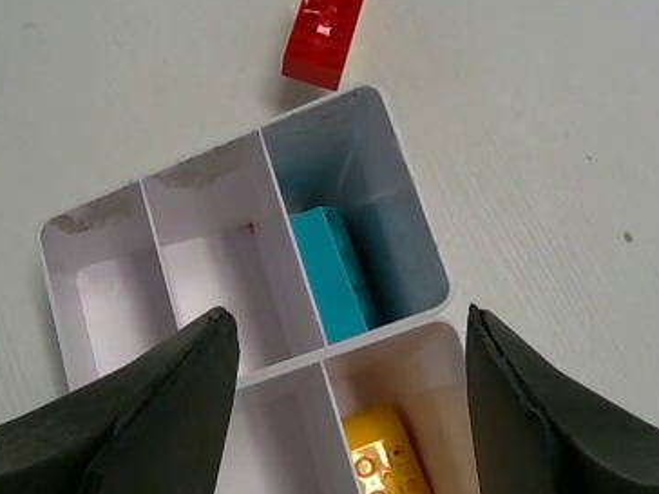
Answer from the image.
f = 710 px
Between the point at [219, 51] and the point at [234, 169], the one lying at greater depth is the point at [219, 51].
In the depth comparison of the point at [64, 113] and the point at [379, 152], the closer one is the point at [379, 152].
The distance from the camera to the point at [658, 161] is 0.44 m.
